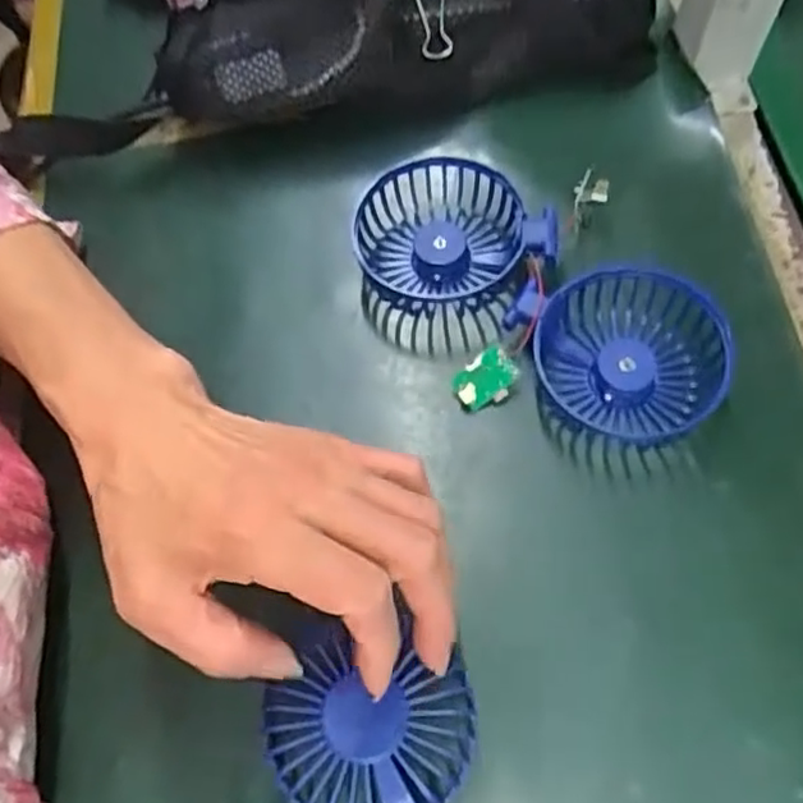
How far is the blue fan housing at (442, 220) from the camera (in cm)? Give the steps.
Edges: (352, 229), (557, 229)
Physical span ≈ 10.9 cm
Span in the image = 557 − 352 = 205 px
Focal length ≈ 790 px
Distance = focal length × physical span ÷ span in the image = 790 × 10.9 ÷ 205 = 42.0 cm
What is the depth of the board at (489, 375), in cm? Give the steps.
Edges: (459, 404), (513, 360)
Physical span ≈ 3.4 cm
Span in the image = √((513 − 459)² + (404 − 360)²) = 70 px
Distance = focal length × physical span ÷ span in the image = 790 × 3.4 ÷ 70 = 38.4 cm
